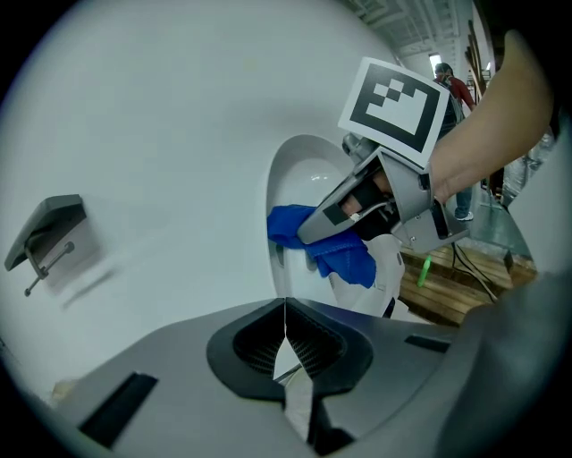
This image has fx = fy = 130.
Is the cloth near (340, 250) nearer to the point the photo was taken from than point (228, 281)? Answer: Yep.
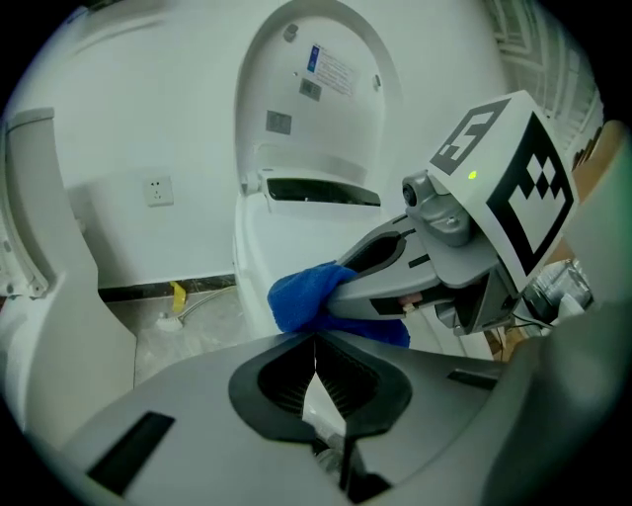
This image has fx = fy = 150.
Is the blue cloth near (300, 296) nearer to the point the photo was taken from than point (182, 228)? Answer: Yep.
